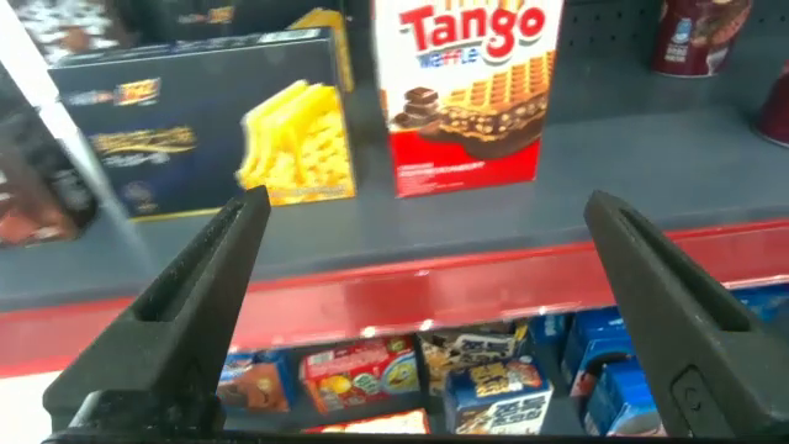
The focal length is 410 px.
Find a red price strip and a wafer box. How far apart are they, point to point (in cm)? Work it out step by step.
Red price strip: pixel (407, 296), depth ≈ 23.5 cm
Wafer box: pixel (469, 91), depth ≈ 23.7 cm
Gap across the image ≈ 12.4 cm
Depth gap = 23.7 − 23.5 = 0.2 cm
Distance = √(gap across the image² + depth gap²) = √(12.4² + 0.2²) = 12.4 cm
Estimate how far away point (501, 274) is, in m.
0.236
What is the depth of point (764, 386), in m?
0.065
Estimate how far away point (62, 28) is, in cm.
36.1
